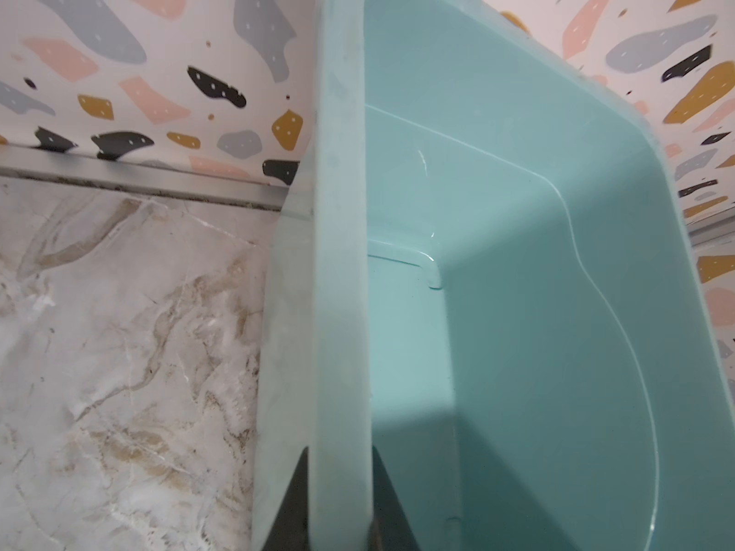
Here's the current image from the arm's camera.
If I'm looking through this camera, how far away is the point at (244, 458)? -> Around 21.8 cm
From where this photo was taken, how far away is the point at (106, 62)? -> Around 18.9 cm
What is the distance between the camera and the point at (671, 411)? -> Around 20.1 cm
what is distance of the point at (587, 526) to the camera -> Around 21.6 cm
